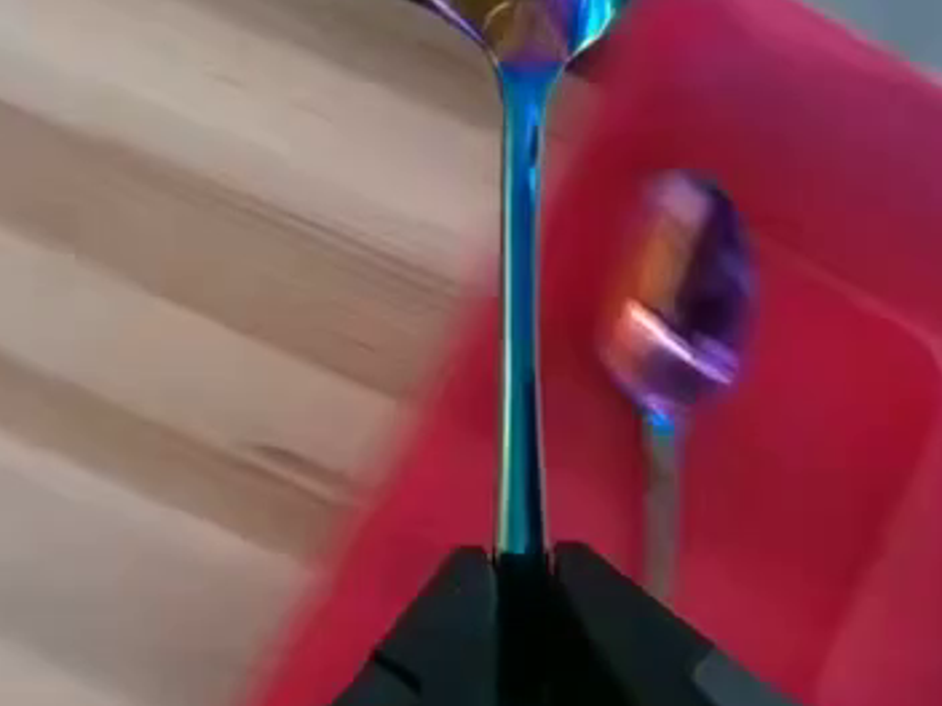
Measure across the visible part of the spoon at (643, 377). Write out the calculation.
True size ≈ 2.5 cm
Edge pixels: (605, 366), (710, 398)
Size in the image = sqrt((710 - 605)^2 + (398 - 366)^2) = 110 px
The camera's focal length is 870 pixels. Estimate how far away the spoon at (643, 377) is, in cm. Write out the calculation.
Distance from the camera = focal length * true size / size in the image = 870 * 2.5 / 110 = 19.8 cm
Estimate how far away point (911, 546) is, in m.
0.212
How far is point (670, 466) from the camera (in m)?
0.212
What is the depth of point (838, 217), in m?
0.207
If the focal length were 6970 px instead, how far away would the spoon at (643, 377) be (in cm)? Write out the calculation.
Distance from the camera = focal length * true size / size in the image = 6970 * 2.5 / 110 = 158.4 cm
